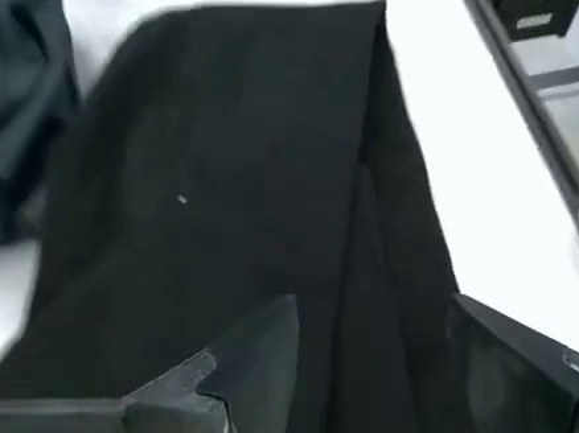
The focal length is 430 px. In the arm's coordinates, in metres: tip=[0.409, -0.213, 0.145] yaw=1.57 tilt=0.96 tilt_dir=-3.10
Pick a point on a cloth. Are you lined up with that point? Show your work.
Cloth: pixel (368, 266)
Going straight down, the gripper lands at: (367, 419)
Offset right in the picture ≈ 0.004 m
Offset up in the picture ≈ 0.082 m
Picture right, in the arm's axes = (cos(yaw), sin(yaw)) = (cos(1.57), sin(1.57)) = (0.001, 1.000)
Picture up, in the arm's axes = (-sin(yaw), cos(yaw)) = (-1.000, 0.001)
Move = offset right * picture right + offset up * picture up = 0.004 * (0.001, 1.000) + 0.082 * (-1.000, 0.001) = (-0.082, 0.004) m
New position = tip + move = (0.409, -0.213) + (-0.082, 0.004) = (0.327, -0.209) m
Distance to move = sqrt((-0.082)^2 + 0.004^2) = 0.082 m
Lined up (within 0.02 m)? 0.082 >= 0.02, so no
